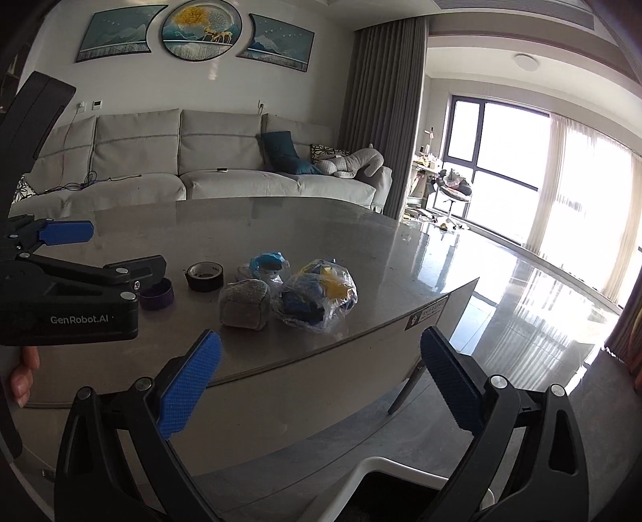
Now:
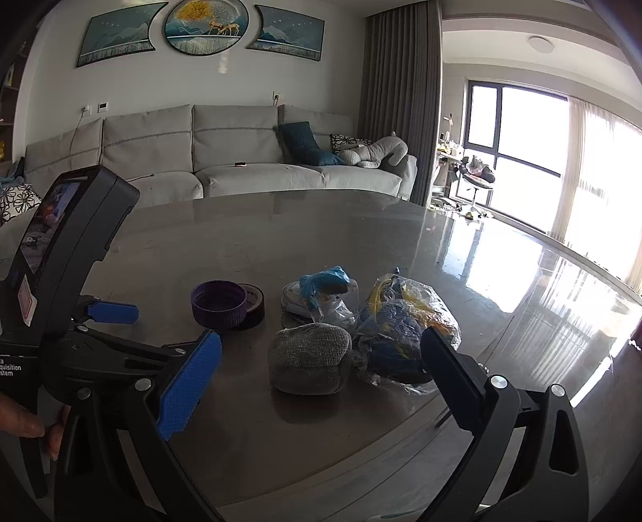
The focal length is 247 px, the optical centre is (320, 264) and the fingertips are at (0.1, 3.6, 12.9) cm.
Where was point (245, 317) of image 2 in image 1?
[207, 281]
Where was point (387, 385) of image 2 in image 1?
[293, 323]
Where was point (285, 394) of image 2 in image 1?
[229, 329]
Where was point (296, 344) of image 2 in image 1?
[234, 288]
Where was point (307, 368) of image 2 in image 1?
[239, 302]
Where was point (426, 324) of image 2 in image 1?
[327, 286]
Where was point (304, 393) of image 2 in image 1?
[240, 325]
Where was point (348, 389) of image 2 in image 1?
[274, 329]
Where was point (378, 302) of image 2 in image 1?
[300, 274]
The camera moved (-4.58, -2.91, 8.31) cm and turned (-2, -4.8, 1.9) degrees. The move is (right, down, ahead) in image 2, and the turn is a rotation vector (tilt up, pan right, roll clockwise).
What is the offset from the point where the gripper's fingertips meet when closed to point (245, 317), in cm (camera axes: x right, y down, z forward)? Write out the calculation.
Same point in image 1: (207, 281)
Lens distortion: small
Corrected for the turn = (207, 281) rotated by (2, 4.8, -1.9) degrees = (232, 275)
Parallax in y = 275 - 317 = -42 px
Pixels from centre = 275 - 264 = 11 px
Depth = (focal length * move down - pixels from centre * move ahead) / parallax = (247 * (-2.91) - 11 * 8.31) / (-42) = (-718.77 - 91.41) / (-42) = -810.18 / (-42) = 19.3 cm
Right of the camera ~ -6.2 cm
Down from the camera ~ 4.3 cm
From the fingertips = (right, down, depth) - fingertips = (-6.2, 4.3, 19.3) - (0.1, 3.6, 12.9) = (-6.3, 0.7, 6.4) cm
Is that point where the fingertips would close? no
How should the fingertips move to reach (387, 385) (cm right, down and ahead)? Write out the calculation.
Same point in image 1: (293, 323)
Lens distortion: too large to triangulate
Depth by eye ~ 13.8 cm
Right of the camera ~ 4.2 cm
Down from the camera ~ 7.6 cm
From the fingertips = (right, down, depth) - fingertips = (4.2, 7.6, 13.8) - (0.1, 3.6, 12.9) = (4.1, 4.0, 0.9) cm
Is that point where the fingertips would close? no
